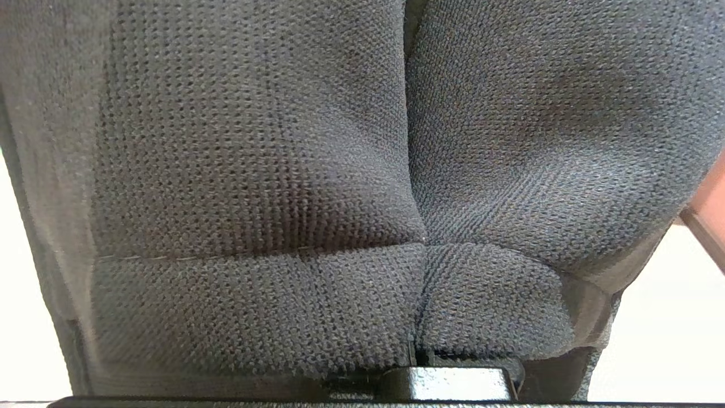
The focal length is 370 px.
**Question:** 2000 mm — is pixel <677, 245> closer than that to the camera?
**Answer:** yes

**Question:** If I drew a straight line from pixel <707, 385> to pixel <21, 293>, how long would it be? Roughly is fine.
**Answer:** 1484 mm

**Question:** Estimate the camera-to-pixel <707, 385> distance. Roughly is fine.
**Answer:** 732 mm

